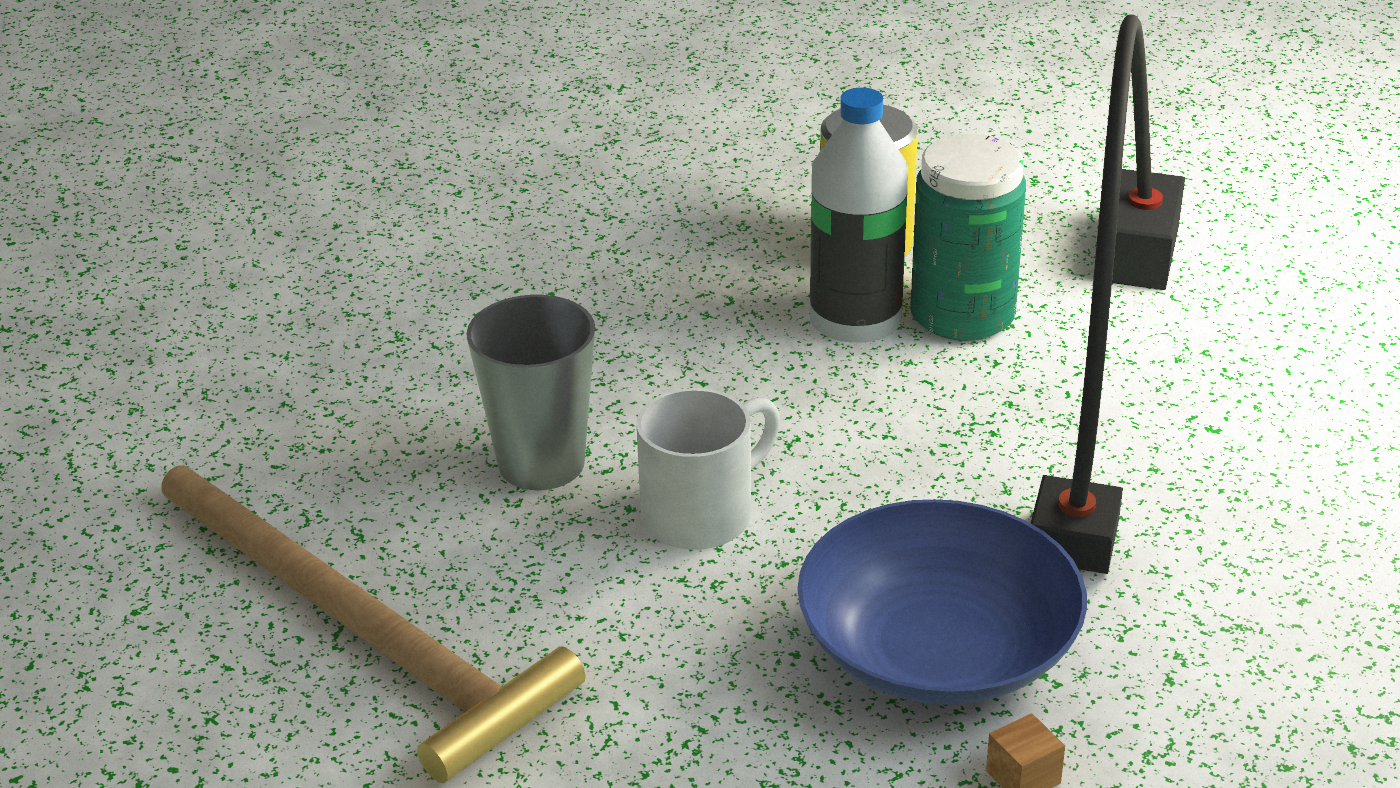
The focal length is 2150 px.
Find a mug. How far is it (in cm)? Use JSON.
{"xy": [700, 482], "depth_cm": 137.2}
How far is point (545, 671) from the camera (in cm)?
127.7
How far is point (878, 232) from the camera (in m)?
1.537
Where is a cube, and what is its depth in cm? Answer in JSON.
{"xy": [1025, 755], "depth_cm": 120.9}
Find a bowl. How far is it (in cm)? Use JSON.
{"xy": [942, 600], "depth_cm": 135.4}
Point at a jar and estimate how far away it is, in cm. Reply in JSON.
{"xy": [967, 236], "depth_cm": 153.1}
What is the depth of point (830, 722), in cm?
127.5
